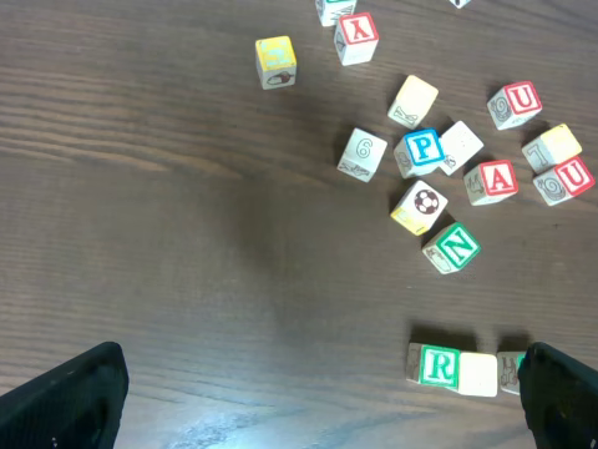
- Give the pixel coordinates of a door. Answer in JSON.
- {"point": null}
- Check whether the camera can see a cream block. Answer in JSON.
- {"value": true}
